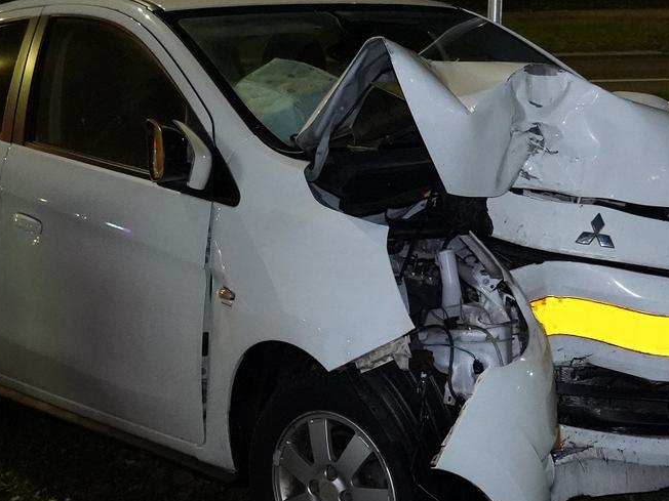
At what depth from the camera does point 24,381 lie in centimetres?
553

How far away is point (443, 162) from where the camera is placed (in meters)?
4.20

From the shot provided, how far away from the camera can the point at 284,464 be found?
4468 mm

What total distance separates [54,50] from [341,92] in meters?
1.64

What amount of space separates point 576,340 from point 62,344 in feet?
6.07

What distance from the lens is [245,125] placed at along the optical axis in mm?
4699

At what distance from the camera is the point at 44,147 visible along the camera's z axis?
542 cm

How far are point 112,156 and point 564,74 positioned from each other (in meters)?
1.57

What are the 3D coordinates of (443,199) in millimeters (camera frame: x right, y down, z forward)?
(325, -153, 4400)

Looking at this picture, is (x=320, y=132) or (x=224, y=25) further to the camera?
(x=224, y=25)

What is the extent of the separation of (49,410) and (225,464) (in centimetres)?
98

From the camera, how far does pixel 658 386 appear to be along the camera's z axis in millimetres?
4525

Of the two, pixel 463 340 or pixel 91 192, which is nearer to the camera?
pixel 463 340

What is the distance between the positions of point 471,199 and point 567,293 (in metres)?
0.43

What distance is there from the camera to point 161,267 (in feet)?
15.6

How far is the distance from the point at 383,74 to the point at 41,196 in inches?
56.0

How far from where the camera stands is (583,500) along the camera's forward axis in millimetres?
5081

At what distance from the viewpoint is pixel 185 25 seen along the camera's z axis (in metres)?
5.20

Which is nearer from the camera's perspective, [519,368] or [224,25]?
[519,368]

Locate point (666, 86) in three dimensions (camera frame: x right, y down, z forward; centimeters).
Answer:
(381, -189, 1684)

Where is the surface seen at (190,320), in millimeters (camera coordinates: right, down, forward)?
(-446, 218, 4661)
